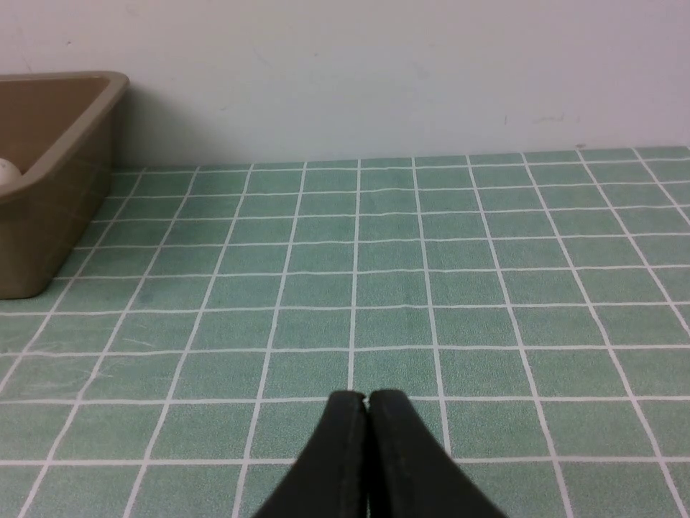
In this image, the depth of the surface at x=530, y=103 is roughly 562 mm.
The surface at x=688, y=288 has a depth from the camera of 405 mm.
From the camera's viewpoint, the farther of the surface at x=297, y=491 and the surface at x=179, y=447 is the surface at x=179, y=447.
From the surface at x=54, y=456 to the surface at x=292, y=42 it is 363 mm.
In the depth comparison of the surface at x=69, y=190 and the surface at x=292, y=42, the closer one is the surface at x=69, y=190.
Measured from the camera, the surface at x=54, y=456 is 315 mm away.
The actual distance between the surface at x=69, y=190 and the surface at x=530, y=103 is close to 374 mm.
The direct distance between the surface at x=179, y=447 and the surface at x=688, y=288 works out to 315 mm.
